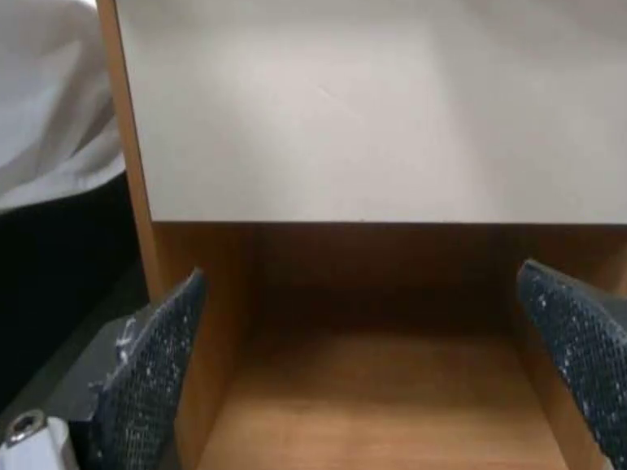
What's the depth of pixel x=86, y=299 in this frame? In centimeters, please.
About 42.0 centimeters

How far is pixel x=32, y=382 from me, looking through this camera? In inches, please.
About 14.0 inches

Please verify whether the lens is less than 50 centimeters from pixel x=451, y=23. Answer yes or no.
Yes

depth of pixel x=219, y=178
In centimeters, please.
About 30.5 centimeters

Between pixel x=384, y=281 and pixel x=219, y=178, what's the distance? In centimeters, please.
About 39.8 centimeters

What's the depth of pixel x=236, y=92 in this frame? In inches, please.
About 11.2 inches

